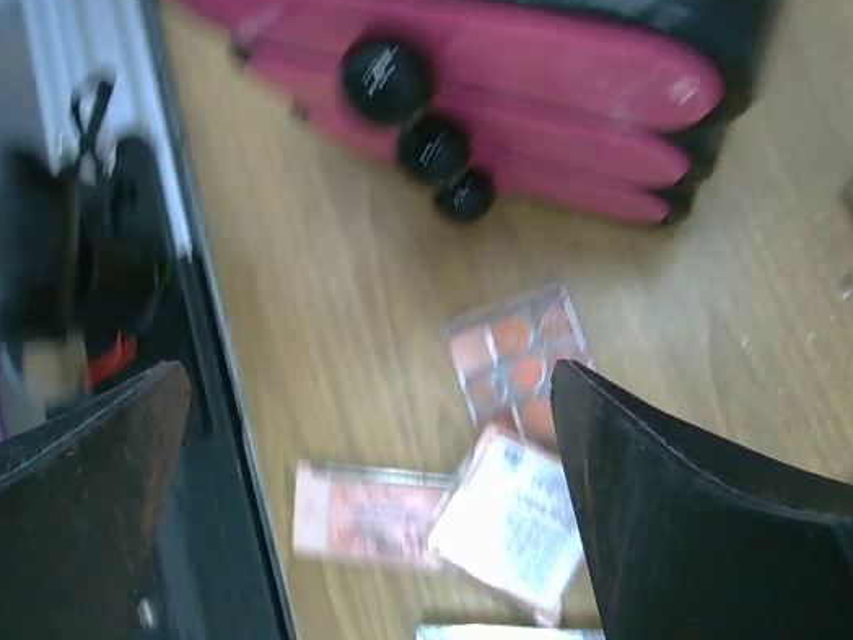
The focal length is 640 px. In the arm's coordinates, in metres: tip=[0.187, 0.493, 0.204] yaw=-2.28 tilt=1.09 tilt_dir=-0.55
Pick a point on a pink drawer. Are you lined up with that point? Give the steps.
Pink drawer: pixel (606, 70)
Going straight down, the gripper lands at: (485, 398)
Offset right in the image ≈ 0.060 m
Offset up in the image ≈ 0.079 m
Image right, in the arm's axes = (cos(yaw), sin(yaw)) = (cos(-2.28), sin(-2.28)) = (-0.651, -0.759)
Image up, in the arm's axes = (-sin(yaw), cos(yaw)) = (0.759, -0.651)
Move = offset right · image right + offset up · image up = 0.060 · (-0.651, -0.759) + 0.079 · (0.759, -0.651) = (0.021, -0.097) m
Target = tip + move = (0.187, 0.493) + (0.021, -0.097) = (0.208, 0.396) m
Length of the move = √(0.021² + (-0.097)²) = 0.099 m
Lined up (within 0.02 m)? 0.099 ≥ 0.02, so no
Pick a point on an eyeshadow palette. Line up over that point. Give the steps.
Eyeshadow palette: pixel (505, 347)
Going straight down, the gripper lands at: (485, 398)
Offset right in the image ≈ 0.012 m
Offset up in the image ≈ 0.025 m
Image right, in the arm's axes = (cos(yaw), sin(yaw)) = (cos(-2.28), sin(-2.28)) = (-0.651, -0.759)
Image up, in the arm's axes = (-sin(yaw), cos(yaw)) = (0.759, -0.651)
Move = offset right · image right + offset up · image up = 0.012 · (-0.651, -0.759) + 0.025 · (0.759, -0.651) = (0.011, -0.025) m
Target = tip + move = (0.187, 0.493) + (0.011, -0.025) = (0.198, 0.468) m
Length of the move = √(0.011² + (-0.025)²) = 0.027 m
Lined up already (within 0.02 m)? 0.027 ≥ 0.02, so no
